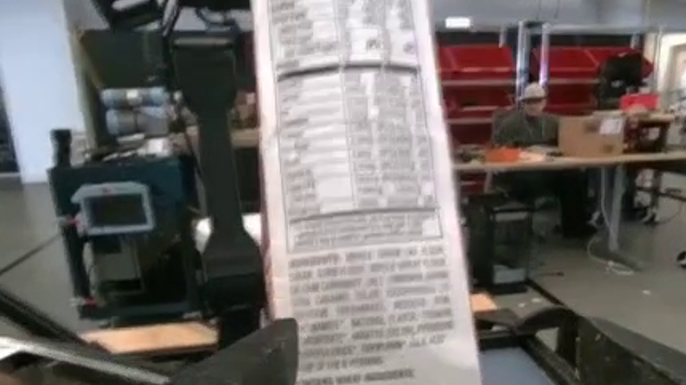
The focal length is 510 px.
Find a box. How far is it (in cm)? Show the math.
Pixel: (592, 134)
Edge pixels: (558, 134), (624, 134)
Size in the image = 624 - 558 = 66 px
Actual size ~ 38.3 cm
Distance from the camera = focal length * actual size / size in the image = 510 * 38.3 / 66 = 296.0 cm
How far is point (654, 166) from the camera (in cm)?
327.2
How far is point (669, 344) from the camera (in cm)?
229.8
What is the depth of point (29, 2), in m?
4.379
